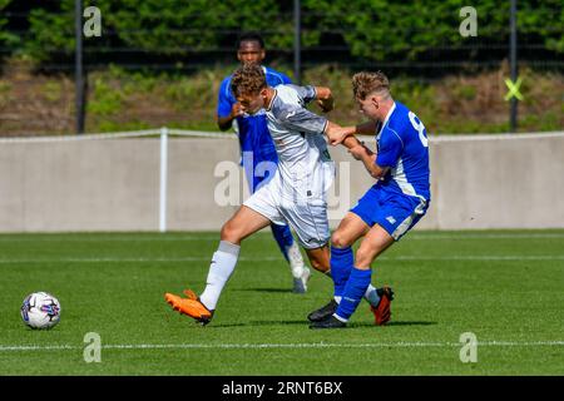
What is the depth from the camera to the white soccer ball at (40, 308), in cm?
1019.5
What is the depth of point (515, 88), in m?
22.203
